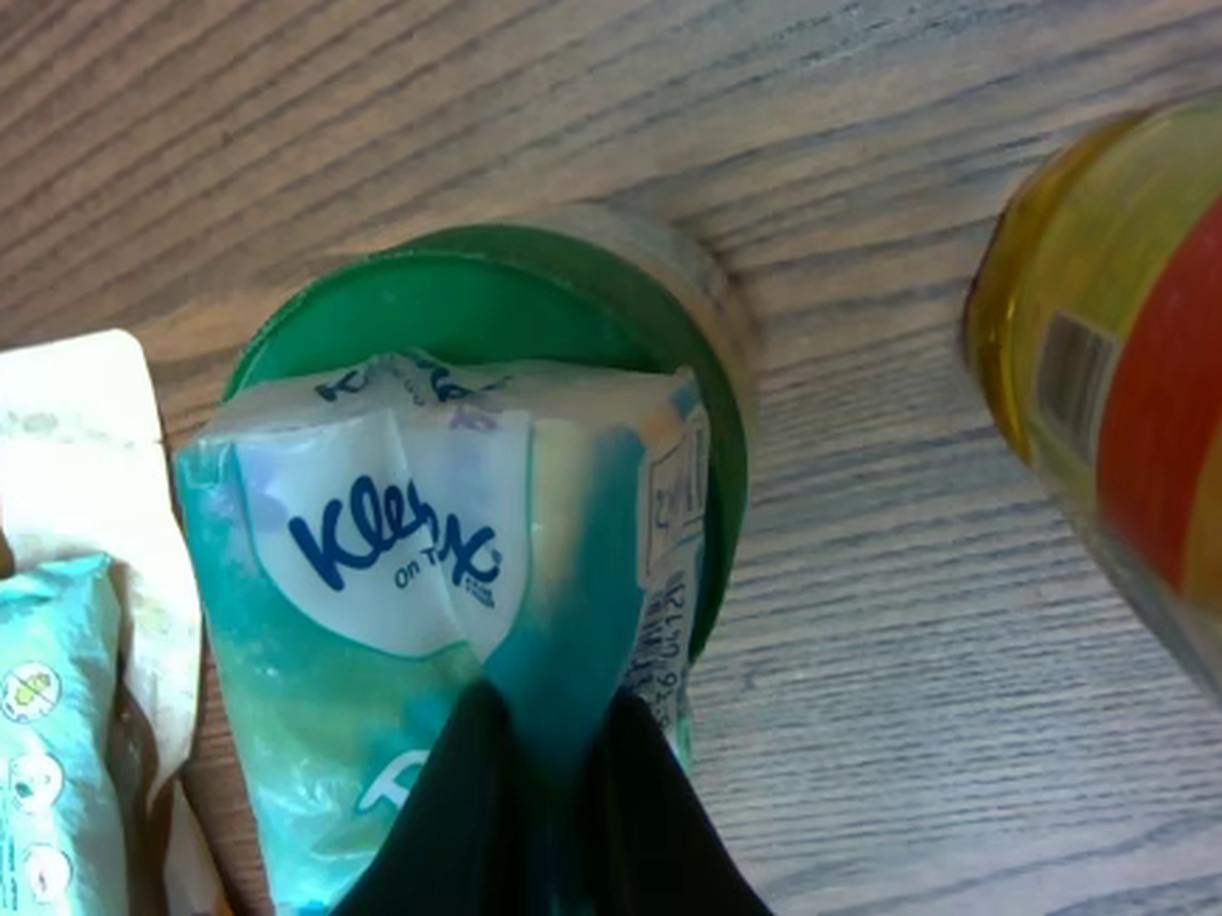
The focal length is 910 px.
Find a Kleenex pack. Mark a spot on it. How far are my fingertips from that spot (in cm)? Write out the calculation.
Where the fingertips would meet: at (583, 741), depth ≈ 9.5 cm
Kleenex pack: at (445, 512), depth ≈ 8.1 cm
Forward = object depth - fingertip depth = 8.1 - 9.5 = -1.4 cm
Right of the fingertips ≈ -1.2 cm
Down from the fingertips ≈ -2.5 cm
Straight-line distance = √(forward² + right² + down²) = √((-1.4)² + (-1.2)² + (-2.5)²) = 3.1 cm
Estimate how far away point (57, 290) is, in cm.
21.4
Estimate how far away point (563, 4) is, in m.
0.173
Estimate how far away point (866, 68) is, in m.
0.164
